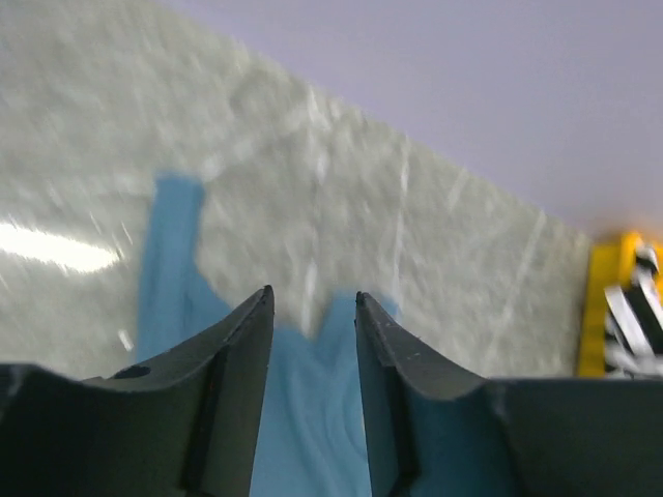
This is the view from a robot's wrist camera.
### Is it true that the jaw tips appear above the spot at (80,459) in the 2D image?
Yes.

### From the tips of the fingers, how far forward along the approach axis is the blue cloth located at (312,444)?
About 0.02 meters.

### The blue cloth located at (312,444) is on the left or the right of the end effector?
Left.

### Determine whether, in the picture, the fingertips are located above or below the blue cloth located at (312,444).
Above.

